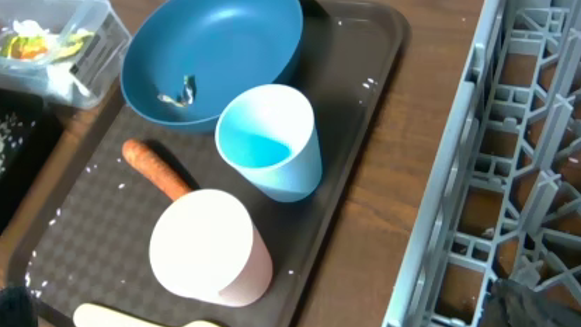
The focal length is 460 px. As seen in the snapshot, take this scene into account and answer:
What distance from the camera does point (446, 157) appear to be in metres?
0.28

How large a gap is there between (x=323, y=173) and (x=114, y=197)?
21.7 centimetres

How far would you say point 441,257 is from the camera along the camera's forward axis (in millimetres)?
317

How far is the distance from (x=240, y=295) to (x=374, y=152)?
6.63 inches

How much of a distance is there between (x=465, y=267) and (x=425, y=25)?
240mm

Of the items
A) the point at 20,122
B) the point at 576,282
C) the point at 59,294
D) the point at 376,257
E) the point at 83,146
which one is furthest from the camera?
the point at 20,122

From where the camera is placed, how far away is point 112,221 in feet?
1.45

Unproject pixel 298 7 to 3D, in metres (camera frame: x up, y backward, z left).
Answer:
(0.153, -0.446, -0.007)

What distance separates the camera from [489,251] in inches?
13.10

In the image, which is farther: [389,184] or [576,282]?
[389,184]

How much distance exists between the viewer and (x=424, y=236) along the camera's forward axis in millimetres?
259

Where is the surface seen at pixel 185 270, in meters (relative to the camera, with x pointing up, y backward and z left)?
(-0.071, -0.301, 0.070)

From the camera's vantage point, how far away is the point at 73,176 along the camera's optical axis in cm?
48.4

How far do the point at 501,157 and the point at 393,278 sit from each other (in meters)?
0.12

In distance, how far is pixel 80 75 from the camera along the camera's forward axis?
1.621ft

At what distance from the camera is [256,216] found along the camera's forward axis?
401 mm

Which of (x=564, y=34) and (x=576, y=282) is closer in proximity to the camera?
(x=576, y=282)

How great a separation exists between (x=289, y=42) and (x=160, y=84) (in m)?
0.15

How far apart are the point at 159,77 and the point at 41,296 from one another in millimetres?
255

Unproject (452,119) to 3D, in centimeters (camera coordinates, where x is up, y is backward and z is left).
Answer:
(2.7, -28.8, -9.8)

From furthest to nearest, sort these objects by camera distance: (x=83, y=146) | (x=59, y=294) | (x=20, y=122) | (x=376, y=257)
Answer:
(x=20, y=122) > (x=83, y=146) > (x=59, y=294) > (x=376, y=257)

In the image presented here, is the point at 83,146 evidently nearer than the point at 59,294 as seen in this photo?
No

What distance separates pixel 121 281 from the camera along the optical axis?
406 mm
